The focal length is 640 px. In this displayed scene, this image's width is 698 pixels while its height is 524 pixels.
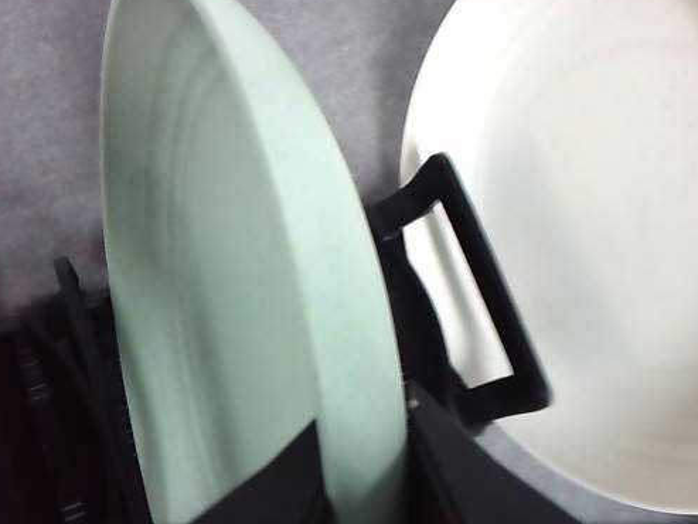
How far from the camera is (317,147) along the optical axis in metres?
0.10

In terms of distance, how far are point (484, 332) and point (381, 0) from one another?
205 mm

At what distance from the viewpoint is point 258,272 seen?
0.542ft

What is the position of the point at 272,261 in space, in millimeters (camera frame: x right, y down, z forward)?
(-18, 0, 155)

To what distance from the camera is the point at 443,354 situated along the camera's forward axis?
0.29 m

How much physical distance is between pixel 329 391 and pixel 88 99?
28.1 cm

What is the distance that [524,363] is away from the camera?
9.42 inches

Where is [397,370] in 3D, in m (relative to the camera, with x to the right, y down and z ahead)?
(0.007, 0.017, 0.098)

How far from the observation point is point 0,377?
25.2cm

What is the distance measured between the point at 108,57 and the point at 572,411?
0.21m

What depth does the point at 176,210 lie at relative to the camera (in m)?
0.21

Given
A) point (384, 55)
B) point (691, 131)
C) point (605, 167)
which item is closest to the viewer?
point (691, 131)

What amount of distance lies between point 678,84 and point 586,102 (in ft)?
0.12

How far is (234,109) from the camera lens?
6.17 inches

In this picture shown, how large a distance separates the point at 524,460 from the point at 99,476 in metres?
0.19

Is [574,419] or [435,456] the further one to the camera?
[574,419]

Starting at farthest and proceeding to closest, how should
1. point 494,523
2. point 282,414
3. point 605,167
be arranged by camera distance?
point 605,167
point 282,414
point 494,523

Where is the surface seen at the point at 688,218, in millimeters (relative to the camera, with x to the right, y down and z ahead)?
(114, -15, 212)

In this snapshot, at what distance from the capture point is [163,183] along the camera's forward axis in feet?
0.71

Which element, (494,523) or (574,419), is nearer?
(494,523)

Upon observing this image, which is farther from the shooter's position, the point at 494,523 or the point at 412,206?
the point at 412,206

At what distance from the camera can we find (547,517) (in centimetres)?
7.8

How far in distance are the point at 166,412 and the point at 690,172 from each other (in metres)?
0.20
